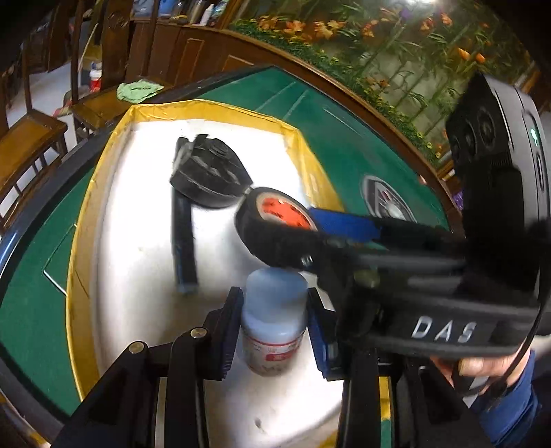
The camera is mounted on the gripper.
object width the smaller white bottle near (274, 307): 29 mm.
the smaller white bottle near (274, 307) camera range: 87 mm.
